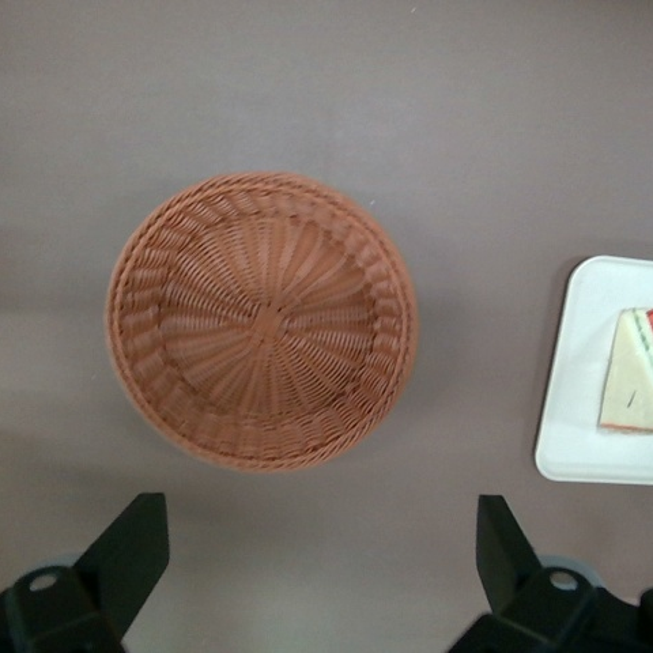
* **camera-to-reddish-brown wicker basket distance:** 541 mm
* **width of the reddish-brown wicker basket in scene:** 292 mm
* **lens-to-sandwich distance:** 540 mm
